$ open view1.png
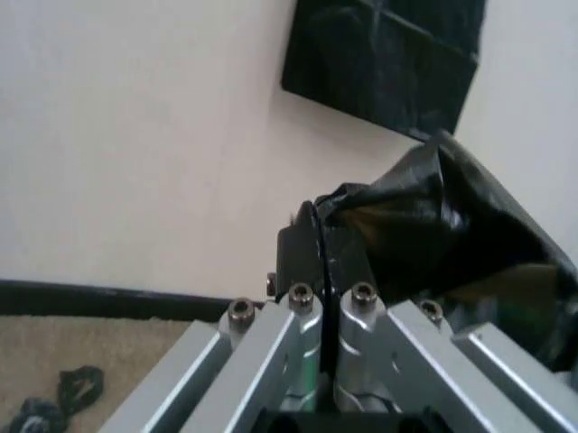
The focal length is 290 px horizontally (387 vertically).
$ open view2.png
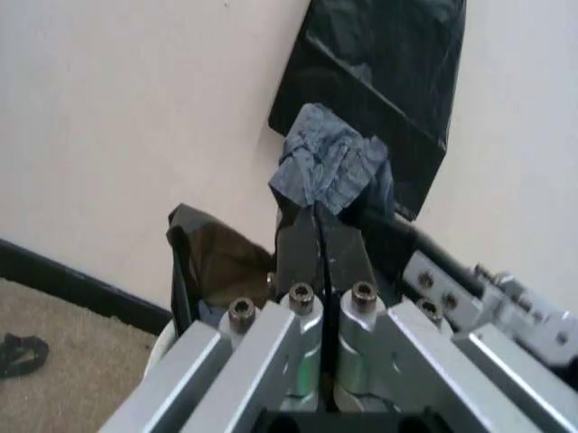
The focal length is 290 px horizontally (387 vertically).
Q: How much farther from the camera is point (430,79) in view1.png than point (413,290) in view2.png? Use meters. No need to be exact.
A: 0.32 meters
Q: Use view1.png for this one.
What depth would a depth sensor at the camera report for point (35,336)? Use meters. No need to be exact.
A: 0.48 meters
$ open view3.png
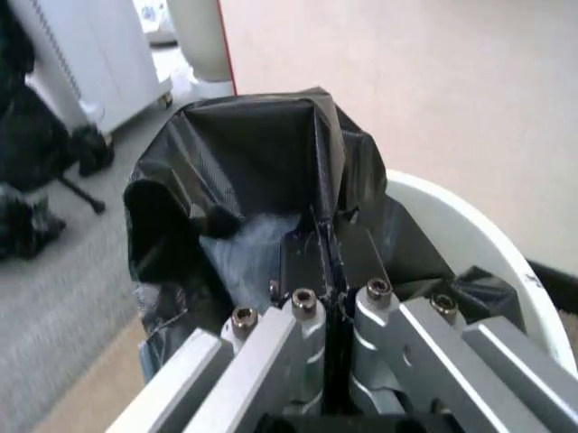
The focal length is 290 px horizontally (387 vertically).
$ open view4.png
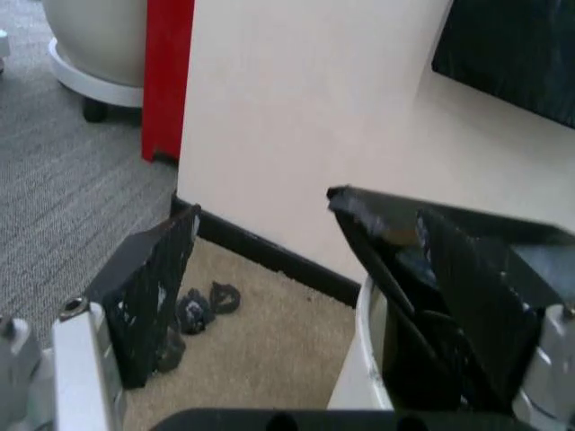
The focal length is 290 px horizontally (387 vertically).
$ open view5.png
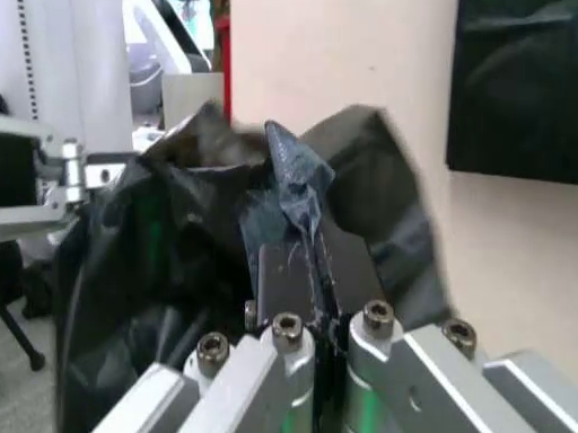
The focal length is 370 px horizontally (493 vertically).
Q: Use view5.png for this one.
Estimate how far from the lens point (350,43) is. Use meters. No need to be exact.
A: 0.54 meters
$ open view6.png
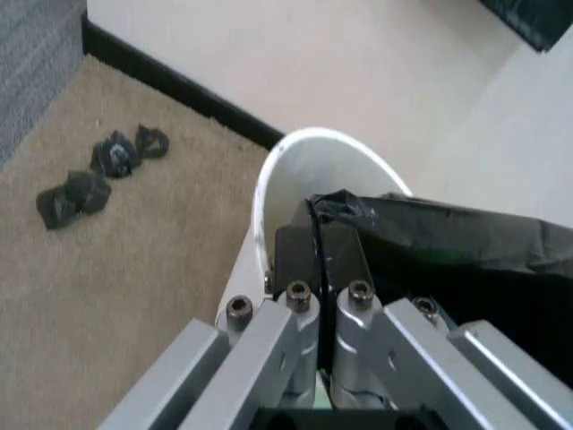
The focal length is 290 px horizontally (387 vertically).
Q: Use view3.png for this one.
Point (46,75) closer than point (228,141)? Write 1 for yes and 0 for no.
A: 0
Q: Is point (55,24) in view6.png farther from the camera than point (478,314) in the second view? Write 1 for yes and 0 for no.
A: 1
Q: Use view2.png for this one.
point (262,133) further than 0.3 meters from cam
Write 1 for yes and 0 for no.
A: 1
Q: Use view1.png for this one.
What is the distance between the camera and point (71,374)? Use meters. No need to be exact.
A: 0.46 meters
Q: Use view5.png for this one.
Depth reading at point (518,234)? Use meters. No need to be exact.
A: 0.45 meters
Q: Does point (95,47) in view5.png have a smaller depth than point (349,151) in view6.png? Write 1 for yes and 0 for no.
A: 0
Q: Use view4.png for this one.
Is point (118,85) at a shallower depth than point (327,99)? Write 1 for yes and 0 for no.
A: 0
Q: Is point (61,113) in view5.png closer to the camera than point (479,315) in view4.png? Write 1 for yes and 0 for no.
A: 0
